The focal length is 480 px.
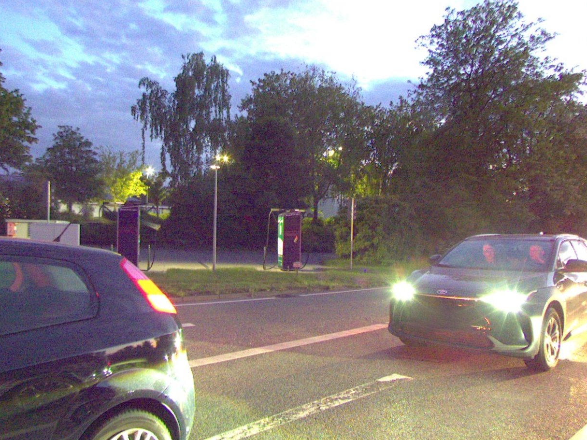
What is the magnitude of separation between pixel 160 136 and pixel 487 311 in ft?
103

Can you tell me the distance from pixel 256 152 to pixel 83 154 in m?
18.9

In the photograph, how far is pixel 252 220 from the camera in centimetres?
3621

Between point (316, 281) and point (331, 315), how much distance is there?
5.18 meters

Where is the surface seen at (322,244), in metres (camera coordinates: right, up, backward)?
(2.30, -1.96, -40.17)

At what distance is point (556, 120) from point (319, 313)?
3564cm

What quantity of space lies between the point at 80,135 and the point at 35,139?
24.1 metres

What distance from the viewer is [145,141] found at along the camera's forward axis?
112 ft

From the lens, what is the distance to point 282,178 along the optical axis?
122ft

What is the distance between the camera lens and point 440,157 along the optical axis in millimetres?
33978

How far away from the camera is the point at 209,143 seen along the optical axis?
119 ft

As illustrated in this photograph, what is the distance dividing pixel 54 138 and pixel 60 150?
1921 mm

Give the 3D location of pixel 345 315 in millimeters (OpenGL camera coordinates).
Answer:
(987, -1783, -9457)

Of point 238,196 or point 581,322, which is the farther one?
point 238,196

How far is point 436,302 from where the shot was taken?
6.23m

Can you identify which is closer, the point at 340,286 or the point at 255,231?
the point at 340,286

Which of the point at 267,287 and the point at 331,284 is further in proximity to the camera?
the point at 331,284

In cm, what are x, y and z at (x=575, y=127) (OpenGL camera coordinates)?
(2142, 677, -4075)

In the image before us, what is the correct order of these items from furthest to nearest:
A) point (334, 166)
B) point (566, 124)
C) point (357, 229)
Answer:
point (334, 166), point (566, 124), point (357, 229)

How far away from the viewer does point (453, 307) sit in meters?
6.09

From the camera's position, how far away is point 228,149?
33.2 m

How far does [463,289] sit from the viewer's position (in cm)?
603

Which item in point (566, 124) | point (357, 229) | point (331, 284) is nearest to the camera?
point (331, 284)
